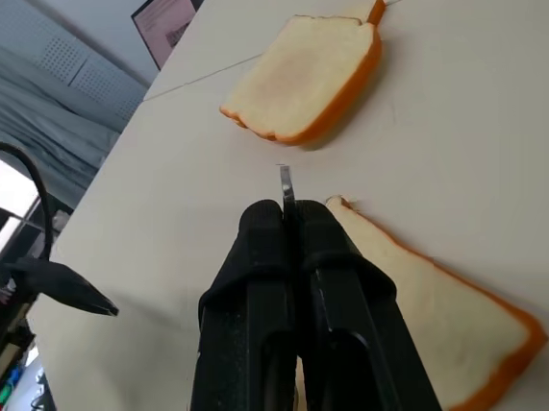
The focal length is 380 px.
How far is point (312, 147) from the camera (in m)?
0.26
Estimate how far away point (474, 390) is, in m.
0.12
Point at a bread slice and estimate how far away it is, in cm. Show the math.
Pixel: (320, 60)
Endpoints: (261, 136), (353, 19)
Apparent size = sqrt((353 - 261)**2 + (136 - 19)**2) = 149 px
Actual size ~ 10.3 cm
Distance from the camera = focal length * actual size / apparent size = 380 * 10.3 / 149 = 26.3 cm
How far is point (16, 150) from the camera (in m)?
0.25
